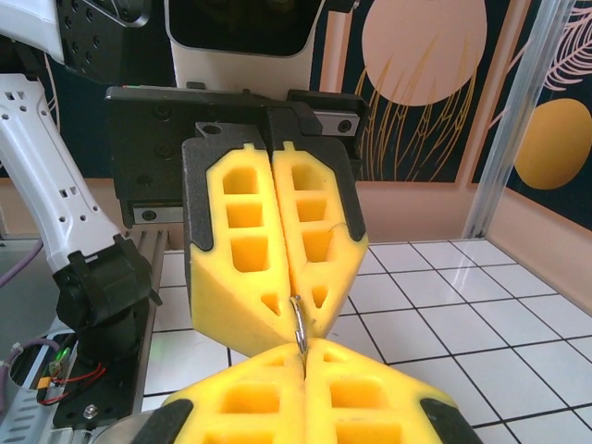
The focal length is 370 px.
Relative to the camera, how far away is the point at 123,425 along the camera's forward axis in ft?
1.180

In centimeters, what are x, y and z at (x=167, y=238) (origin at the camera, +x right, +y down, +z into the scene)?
(-25.3, 2.4, 72.1)

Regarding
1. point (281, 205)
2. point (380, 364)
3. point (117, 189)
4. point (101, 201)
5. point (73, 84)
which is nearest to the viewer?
point (380, 364)

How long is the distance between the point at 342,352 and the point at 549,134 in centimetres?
84.3

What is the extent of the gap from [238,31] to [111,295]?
33.5 cm

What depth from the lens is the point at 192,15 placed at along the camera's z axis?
0.111 m

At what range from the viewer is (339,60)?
26.05 inches

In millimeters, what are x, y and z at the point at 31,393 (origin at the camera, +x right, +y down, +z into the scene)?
(-286, 182, 393)

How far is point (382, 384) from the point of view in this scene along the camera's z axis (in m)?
0.069

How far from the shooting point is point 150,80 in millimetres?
216

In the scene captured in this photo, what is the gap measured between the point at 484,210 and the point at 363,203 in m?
0.310

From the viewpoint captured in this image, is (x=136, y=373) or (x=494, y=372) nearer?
(x=136, y=373)

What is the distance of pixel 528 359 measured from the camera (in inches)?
20.04

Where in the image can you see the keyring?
(301,328)

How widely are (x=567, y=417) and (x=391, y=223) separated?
0.484 metres

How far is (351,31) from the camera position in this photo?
2.115 ft

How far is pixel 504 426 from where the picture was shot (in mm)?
411

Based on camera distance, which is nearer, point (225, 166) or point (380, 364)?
point (380, 364)
